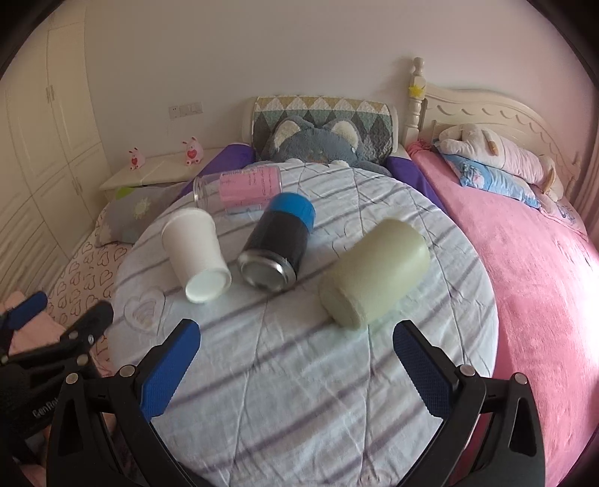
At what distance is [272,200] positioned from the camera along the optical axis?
0.932ft

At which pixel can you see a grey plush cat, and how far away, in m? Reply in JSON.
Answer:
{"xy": [315, 146], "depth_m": 0.874}

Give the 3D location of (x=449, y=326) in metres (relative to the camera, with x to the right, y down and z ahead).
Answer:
(0.173, 0.078, 0.210)

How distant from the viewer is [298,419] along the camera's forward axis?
160mm

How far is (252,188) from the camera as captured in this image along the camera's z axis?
32.7cm

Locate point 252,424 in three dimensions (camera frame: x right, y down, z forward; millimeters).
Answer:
(-37, 141, 156)

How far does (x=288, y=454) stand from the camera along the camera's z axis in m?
0.136

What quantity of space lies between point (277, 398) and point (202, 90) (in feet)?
4.923

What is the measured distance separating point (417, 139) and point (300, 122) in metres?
0.669

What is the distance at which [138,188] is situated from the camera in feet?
3.500

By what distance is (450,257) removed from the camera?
284mm

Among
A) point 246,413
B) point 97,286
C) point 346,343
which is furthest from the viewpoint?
point 97,286

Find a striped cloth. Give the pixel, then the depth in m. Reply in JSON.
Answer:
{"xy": [300, 375], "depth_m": 0.190}

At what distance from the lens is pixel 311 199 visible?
0.388 meters

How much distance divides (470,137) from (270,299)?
1.219 m

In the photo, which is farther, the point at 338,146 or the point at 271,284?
the point at 338,146

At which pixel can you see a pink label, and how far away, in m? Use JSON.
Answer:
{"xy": [239, 187], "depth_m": 0.324}

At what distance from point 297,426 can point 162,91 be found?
5.635 ft

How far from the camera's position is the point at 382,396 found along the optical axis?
16.8cm

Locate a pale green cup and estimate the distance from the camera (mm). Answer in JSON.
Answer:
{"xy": [374, 273], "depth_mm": 198}

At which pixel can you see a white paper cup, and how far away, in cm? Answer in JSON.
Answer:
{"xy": [196, 252], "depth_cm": 22.4}

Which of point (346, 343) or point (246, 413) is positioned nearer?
point (246, 413)

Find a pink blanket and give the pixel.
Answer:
(543, 281)
